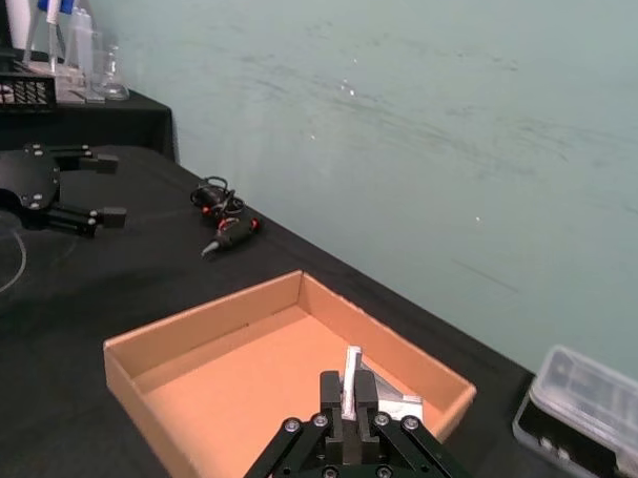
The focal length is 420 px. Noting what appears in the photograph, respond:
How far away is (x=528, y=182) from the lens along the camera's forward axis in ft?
2.104

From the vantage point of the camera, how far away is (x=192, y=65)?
1184 mm

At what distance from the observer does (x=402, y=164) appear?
0.786 meters

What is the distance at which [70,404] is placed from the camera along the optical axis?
29.0 centimetres

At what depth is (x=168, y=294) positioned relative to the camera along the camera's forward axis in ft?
1.407

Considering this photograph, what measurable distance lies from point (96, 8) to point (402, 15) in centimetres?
136.3

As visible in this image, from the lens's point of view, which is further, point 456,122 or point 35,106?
point 35,106

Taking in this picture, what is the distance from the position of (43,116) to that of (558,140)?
1.158m

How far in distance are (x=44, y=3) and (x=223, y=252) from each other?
58.94 inches

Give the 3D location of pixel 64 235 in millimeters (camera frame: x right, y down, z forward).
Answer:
(-305, -4, 489)

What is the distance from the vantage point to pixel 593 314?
618 mm

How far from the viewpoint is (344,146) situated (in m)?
0.873

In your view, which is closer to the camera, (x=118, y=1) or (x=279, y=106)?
(x=279, y=106)

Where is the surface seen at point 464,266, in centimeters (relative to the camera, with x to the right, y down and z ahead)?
(26.0, 4.9, 74.4)

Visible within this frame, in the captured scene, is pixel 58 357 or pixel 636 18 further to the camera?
pixel 636 18

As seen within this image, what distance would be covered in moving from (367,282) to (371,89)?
1.446 feet

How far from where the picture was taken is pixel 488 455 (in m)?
0.321
